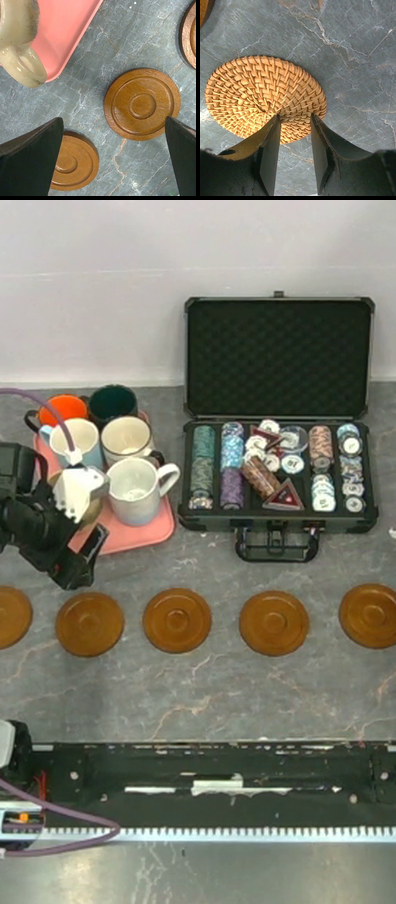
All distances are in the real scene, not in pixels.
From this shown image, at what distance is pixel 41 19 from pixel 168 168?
0.298 metres

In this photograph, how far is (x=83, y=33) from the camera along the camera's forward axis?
21.2 cm

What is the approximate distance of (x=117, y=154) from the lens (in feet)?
0.939

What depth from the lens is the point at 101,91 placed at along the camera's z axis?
9.86 inches

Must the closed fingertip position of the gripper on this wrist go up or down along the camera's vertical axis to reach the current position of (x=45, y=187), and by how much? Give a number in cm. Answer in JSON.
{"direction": "down", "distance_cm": 3.8}

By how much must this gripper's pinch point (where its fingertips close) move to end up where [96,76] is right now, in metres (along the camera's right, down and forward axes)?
(-0.014, -0.049, 0.095)

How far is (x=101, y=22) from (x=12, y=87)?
0.486 feet

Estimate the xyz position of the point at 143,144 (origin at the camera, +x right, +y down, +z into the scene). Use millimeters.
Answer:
(74, 75, 278)

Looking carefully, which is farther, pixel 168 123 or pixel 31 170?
pixel 168 123

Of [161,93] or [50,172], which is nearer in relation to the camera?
[50,172]

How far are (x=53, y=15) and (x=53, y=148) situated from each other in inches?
6.43

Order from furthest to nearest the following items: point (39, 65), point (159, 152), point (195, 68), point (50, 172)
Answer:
point (159, 152), point (195, 68), point (39, 65), point (50, 172)

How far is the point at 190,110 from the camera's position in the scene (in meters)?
0.255

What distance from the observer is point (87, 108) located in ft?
0.852

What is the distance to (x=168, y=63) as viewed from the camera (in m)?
0.233

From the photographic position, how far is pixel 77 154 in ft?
0.905

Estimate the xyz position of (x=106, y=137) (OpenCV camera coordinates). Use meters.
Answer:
(0.014, 0.061, 0.275)

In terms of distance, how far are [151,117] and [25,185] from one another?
0.199m

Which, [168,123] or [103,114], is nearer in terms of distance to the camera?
[168,123]

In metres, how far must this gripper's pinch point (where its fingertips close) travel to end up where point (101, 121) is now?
0.119

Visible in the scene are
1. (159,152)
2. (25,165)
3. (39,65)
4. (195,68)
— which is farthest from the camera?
(159,152)

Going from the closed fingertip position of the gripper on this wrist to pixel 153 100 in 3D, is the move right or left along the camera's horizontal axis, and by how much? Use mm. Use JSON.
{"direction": "right", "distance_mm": 65}

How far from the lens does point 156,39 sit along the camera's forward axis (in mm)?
223

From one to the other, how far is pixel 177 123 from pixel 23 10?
15.3 cm

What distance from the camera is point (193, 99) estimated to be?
0.817 ft

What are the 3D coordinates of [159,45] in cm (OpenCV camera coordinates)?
(8.1, -6.9, 22.6)

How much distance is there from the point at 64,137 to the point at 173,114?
163mm
